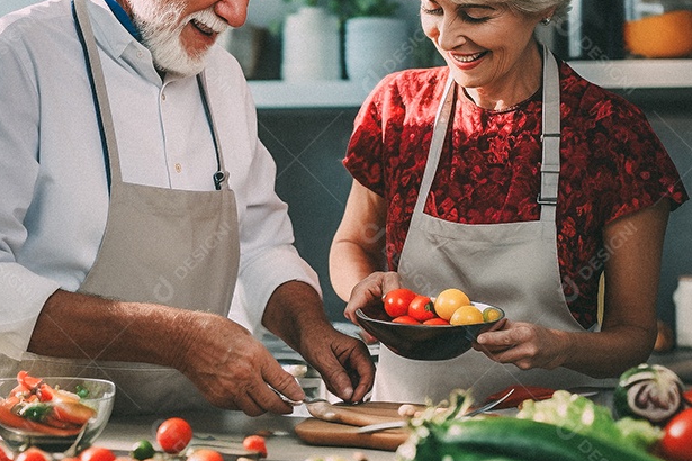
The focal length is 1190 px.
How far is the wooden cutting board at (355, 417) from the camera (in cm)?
152.1
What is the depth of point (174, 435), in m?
1.338
